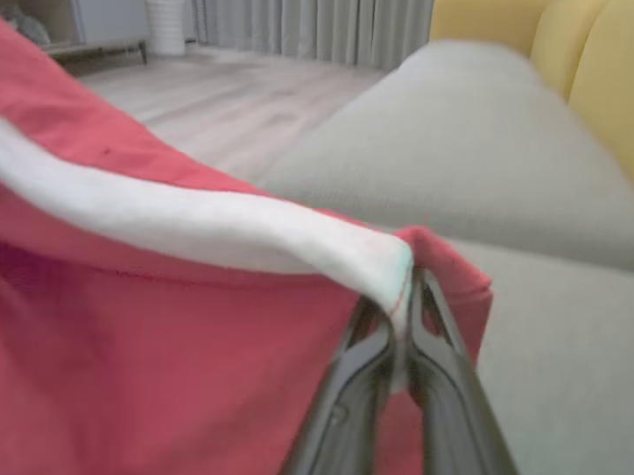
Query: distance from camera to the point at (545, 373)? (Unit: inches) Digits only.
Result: 8.5
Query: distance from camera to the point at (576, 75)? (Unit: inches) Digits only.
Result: 50.2
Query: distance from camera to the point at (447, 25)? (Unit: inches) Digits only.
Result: 99.0
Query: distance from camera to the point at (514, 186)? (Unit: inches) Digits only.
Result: 20.8
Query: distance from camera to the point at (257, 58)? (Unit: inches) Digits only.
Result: 140.2
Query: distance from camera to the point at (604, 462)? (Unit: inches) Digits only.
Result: 6.7
